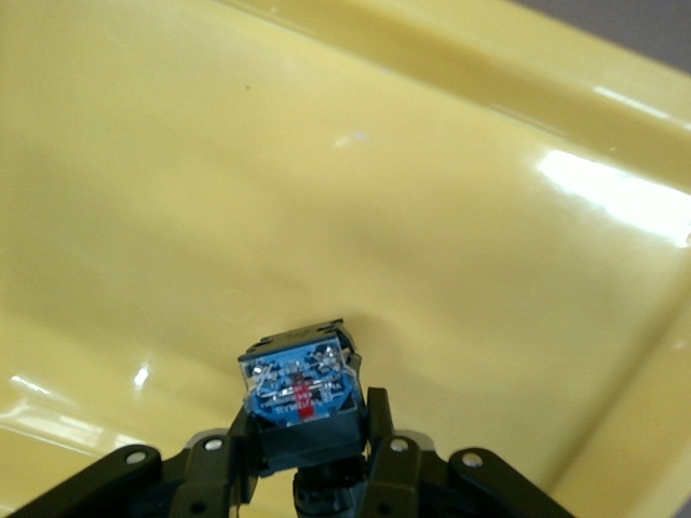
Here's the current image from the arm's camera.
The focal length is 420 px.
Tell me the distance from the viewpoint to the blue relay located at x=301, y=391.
12.8cm
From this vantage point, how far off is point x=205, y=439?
11.9cm
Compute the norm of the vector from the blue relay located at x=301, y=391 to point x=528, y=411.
11.9cm
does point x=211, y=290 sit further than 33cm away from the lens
no
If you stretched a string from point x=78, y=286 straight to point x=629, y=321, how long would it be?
23.7cm
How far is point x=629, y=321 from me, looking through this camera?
17.3cm
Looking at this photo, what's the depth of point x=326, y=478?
13.1cm
